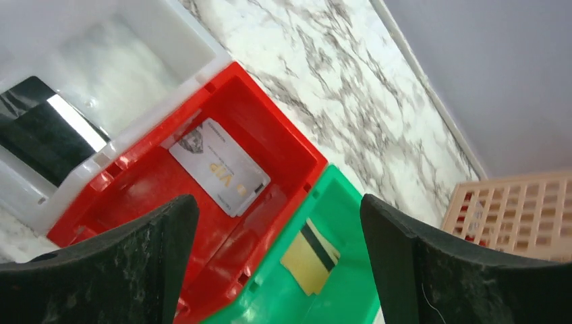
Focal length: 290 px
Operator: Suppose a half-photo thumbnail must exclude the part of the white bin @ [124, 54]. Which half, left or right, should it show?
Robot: right
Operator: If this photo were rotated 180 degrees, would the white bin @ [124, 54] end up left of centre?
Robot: no
